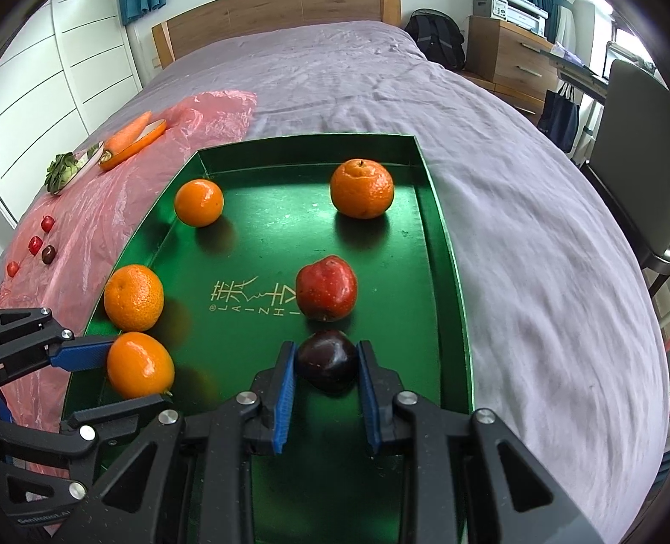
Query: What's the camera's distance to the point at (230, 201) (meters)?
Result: Somewhere near 0.212 m.
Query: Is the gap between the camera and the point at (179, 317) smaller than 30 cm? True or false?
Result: True
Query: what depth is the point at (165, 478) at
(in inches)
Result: Roughly 1.5 in.
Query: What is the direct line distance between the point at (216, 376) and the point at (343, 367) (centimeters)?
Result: It comes to 7.3 cm.
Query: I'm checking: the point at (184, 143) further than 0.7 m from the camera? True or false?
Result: False
